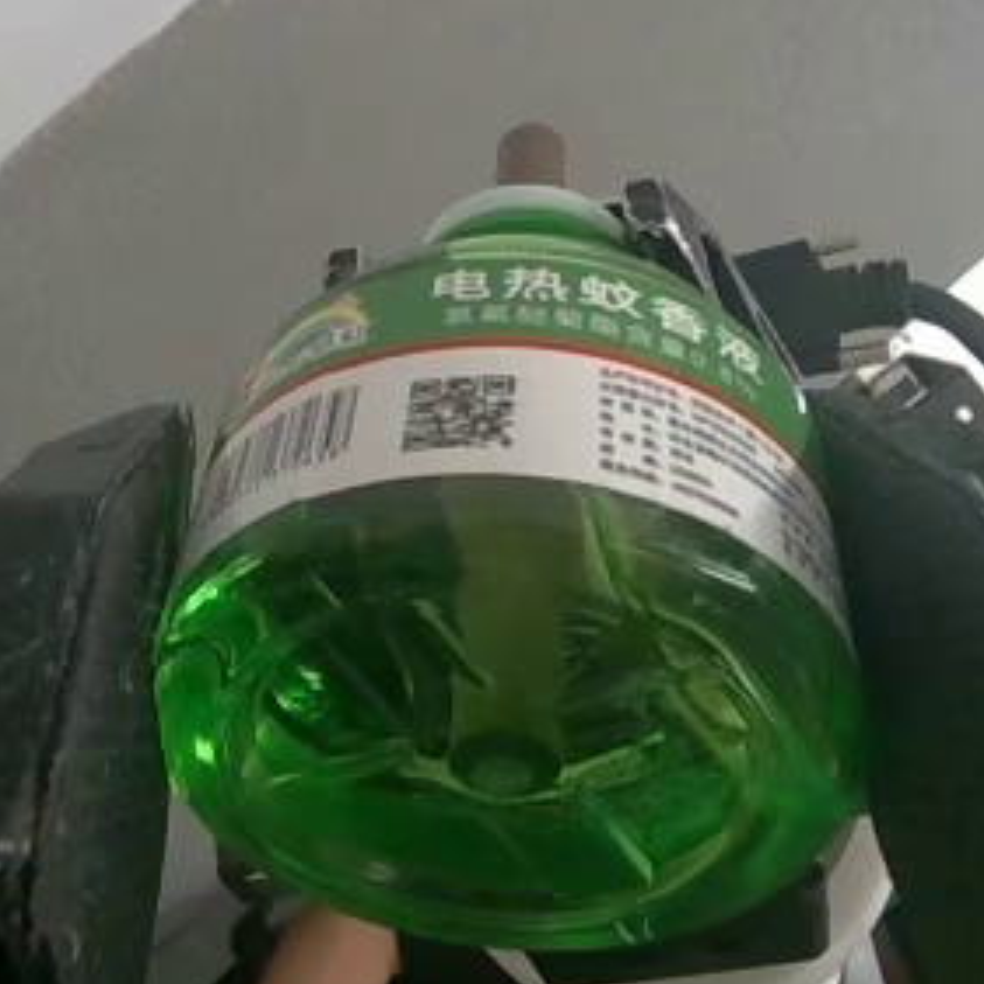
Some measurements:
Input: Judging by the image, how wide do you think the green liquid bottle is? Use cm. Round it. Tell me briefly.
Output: The green liquid bottle measures 4 centimetres across.
